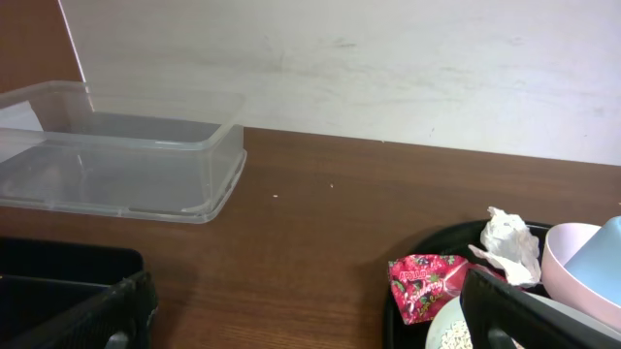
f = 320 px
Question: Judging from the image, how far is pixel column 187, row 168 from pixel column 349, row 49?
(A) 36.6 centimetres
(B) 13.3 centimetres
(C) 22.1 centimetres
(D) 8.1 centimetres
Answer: (A) 36.6 centimetres

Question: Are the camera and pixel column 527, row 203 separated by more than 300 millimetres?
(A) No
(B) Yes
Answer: (B) Yes

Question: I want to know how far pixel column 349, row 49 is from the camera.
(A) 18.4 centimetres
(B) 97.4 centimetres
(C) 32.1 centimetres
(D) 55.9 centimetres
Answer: (D) 55.9 centimetres

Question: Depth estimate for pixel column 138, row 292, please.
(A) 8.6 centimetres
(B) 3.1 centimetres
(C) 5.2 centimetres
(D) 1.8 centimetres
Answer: (A) 8.6 centimetres

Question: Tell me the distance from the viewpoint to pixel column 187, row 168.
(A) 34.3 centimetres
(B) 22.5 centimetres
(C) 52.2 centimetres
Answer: (A) 34.3 centimetres

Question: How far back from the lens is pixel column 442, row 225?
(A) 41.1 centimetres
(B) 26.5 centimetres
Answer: (A) 41.1 centimetres

